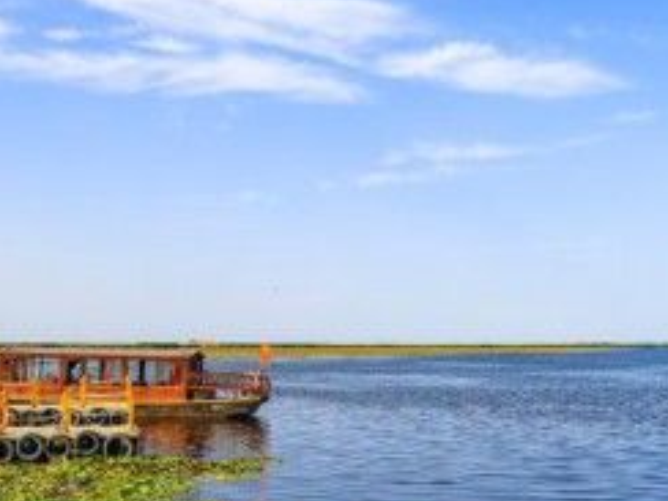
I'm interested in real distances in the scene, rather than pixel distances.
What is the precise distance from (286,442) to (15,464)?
11803 millimetres

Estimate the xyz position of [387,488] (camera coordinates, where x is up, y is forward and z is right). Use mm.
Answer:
(-6404, 31003, 1452)

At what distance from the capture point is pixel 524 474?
112 ft

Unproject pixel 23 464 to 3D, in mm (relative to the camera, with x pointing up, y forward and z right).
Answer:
(-6799, 37591, -9789)

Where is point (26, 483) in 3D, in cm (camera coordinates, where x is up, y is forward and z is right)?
(-628, 3186, -823)

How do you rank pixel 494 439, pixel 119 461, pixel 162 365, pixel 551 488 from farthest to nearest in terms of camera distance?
pixel 162 365 → pixel 494 439 → pixel 119 461 → pixel 551 488

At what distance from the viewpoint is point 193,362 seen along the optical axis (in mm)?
56512

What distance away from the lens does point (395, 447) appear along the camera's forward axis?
43.1 metres

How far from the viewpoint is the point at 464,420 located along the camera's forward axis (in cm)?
5826

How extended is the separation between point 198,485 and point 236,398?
24782 mm

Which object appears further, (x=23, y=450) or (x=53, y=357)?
(x=53, y=357)

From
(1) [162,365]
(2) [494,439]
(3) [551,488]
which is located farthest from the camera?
(1) [162,365]

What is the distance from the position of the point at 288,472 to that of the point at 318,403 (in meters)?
38.7

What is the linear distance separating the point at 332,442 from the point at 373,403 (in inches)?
1097

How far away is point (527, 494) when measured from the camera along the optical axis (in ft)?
97.0

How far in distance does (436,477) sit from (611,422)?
80.0 feet

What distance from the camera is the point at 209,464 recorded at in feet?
118

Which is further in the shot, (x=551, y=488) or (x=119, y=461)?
(x=119, y=461)

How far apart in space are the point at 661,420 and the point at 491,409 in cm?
1355

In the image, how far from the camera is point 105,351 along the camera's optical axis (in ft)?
176

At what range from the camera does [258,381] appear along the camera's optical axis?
196 ft

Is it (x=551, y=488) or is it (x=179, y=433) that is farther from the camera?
(x=179, y=433)

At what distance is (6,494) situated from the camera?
29.4m
